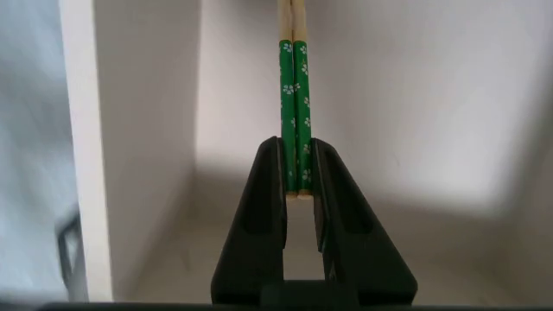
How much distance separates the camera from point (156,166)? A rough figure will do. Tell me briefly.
The distance between the lens and point (156,166) is 24 cm.
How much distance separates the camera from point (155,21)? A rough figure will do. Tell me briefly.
The distance between the lens and point (155,21) is 20 cm.
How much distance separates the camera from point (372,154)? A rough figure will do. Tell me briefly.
The distance between the lens and point (372,154) is 30 cm.
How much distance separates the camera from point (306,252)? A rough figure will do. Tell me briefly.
The distance between the lens and point (306,252) is 27 cm.
